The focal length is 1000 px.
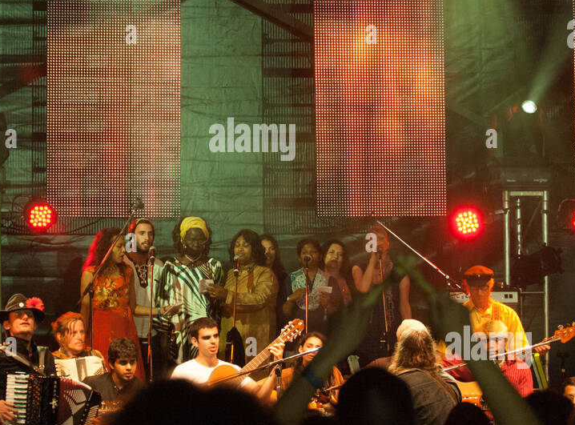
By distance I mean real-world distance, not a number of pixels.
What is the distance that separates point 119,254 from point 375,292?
691cm

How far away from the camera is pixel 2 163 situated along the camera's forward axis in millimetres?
9439

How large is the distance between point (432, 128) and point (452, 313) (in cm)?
760

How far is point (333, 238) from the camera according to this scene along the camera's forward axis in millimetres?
9709

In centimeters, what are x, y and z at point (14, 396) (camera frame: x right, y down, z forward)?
(-159, 107, 583)

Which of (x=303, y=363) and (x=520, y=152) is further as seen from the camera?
(x=520, y=152)

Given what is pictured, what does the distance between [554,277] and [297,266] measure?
2602 mm

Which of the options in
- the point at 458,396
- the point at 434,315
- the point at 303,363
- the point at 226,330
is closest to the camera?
the point at 434,315

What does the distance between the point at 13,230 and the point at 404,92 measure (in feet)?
13.1

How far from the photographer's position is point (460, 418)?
133 inches

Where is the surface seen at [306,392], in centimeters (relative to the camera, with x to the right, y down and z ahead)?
(4, 38, 216)

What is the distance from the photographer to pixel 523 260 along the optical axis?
30.8 ft

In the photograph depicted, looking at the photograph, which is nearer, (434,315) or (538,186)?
(434,315)

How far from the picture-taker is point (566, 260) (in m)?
10.2

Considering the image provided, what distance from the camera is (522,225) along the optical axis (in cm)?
983

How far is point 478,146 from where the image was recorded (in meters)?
10.1

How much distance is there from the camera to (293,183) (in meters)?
10.1

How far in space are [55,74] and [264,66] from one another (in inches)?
83.5

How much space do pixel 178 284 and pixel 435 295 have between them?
6932mm

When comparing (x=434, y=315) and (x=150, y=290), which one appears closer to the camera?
(x=434, y=315)

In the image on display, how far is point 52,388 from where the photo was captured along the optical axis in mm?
5871

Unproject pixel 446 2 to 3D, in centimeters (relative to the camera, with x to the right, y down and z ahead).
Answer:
(162, -214, 1020)

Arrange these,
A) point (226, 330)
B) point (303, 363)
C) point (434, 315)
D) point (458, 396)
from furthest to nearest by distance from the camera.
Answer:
point (226, 330) → point (303, 363) → point (458, 396) → point (434, 315)
